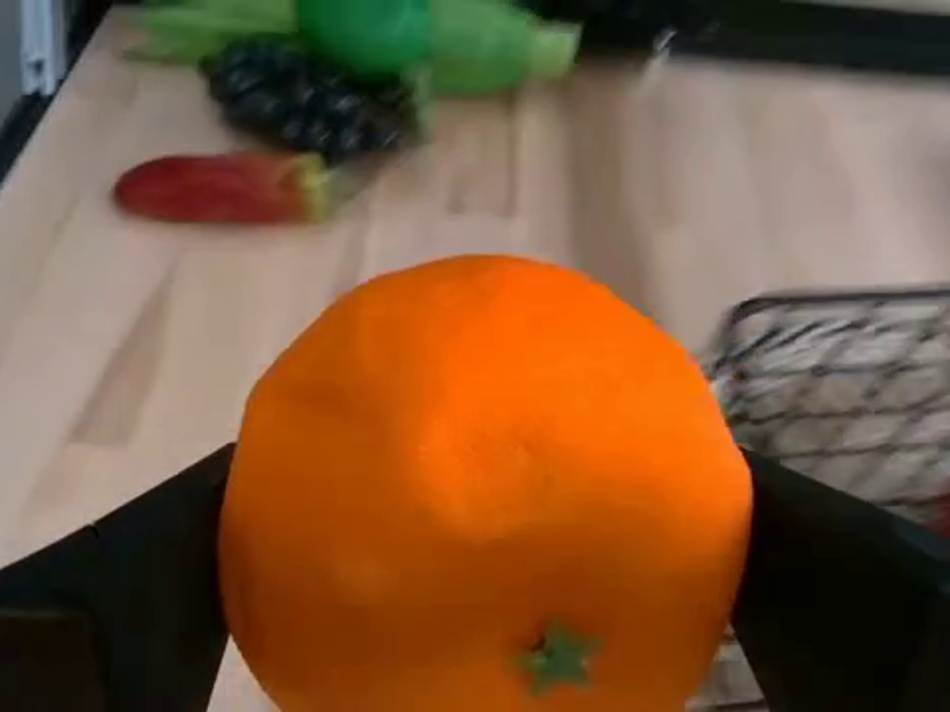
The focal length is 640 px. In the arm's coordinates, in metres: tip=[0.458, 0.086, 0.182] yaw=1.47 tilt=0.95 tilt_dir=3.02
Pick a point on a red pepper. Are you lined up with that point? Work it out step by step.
Red pepper: pixel (248, 186)
Where the gripper would land if it went straight down: (474, 465)
Gap right in the picture ≈ -0.098 m
Gap up in the picture ≈ 0.233 m
Picture right, in the arm's axes = (cos(yaw), sin(yaw)) = (cos(1.47), sin(1.47)) = (0.101, 0.995)
Picture up, in the arm's axes = (-sin(yaw), cos(yaw)) = (-0.995, 0.101)
Move = gap right · picture right + gap up · picture up = -0.098 · (0.101, 0.995) + 0.233 · (-0.995, 0.101) = (-0.242, -0.074) m
Target = tip + move = (0.458, 0.086) + (-0.242, -0.074) = (0.216, 0.012) m
Length of the move = √((-0.242)² + (-0.074)²) = 0.253 m
Lined up (within 0.02 m)? 0.253 ≥ 0.02, so no
